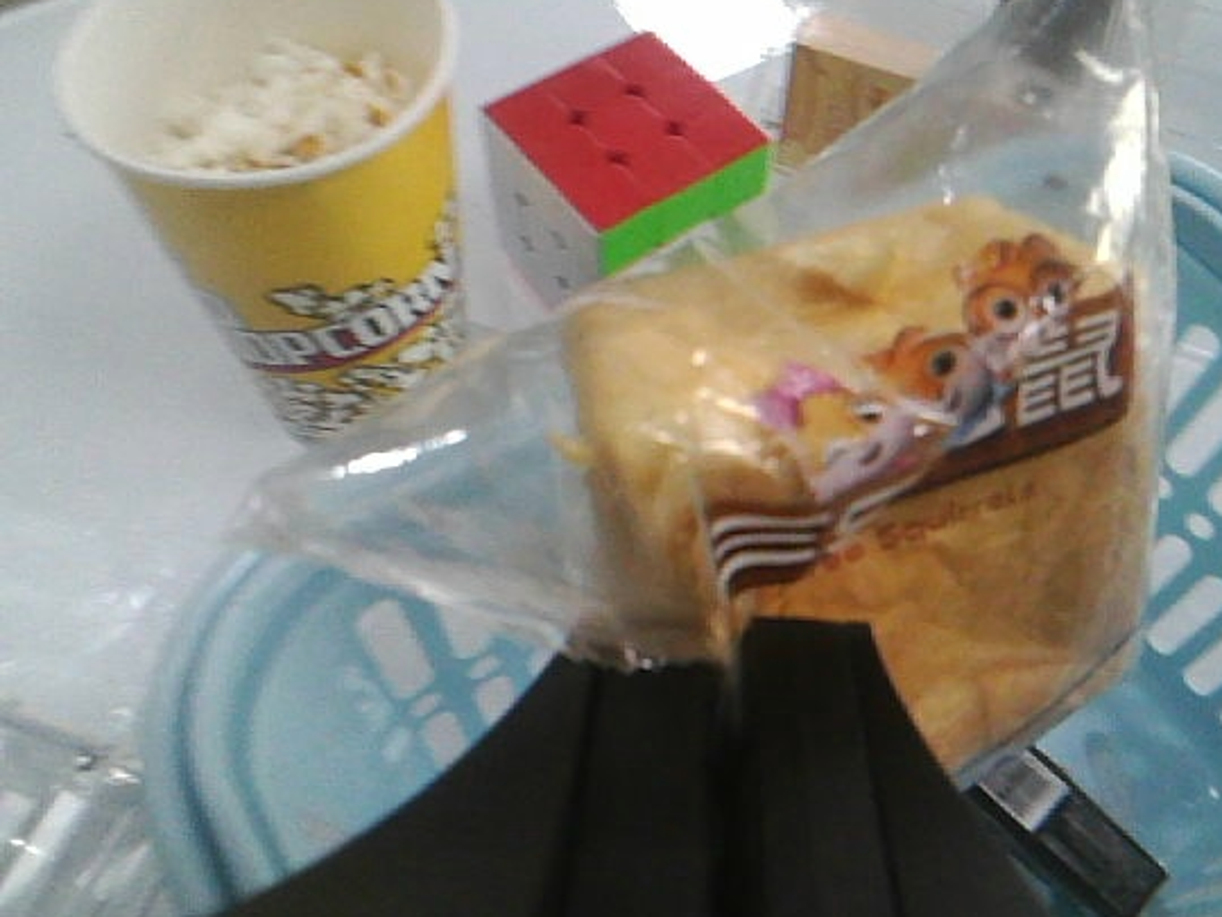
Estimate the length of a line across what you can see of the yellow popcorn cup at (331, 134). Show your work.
True span ≈ 11.5 cm
Edges: (169, 253), (453, 46)
Apparent span = √((453 - 169)² + (253 - 46)²) = 351 px
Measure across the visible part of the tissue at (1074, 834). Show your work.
True span ≈ 2.6 cm
Edges: (1042, 867), (1101, 807)
Apparent span = √((1101 - 1042)² + (867 - 807)²) = 84 px
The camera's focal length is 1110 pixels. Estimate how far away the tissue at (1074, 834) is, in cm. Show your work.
Depth = focal length · true span / apparent span = 1110 · 2.6 / 84 = 34.4 cm
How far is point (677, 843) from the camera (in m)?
0.081
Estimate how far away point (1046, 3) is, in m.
0.143
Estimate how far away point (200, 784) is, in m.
0.224
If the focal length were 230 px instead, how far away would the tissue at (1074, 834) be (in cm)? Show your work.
Depth = focal length · true span / apparent span = 230 · 2.6 / 84 = 7.1 cm
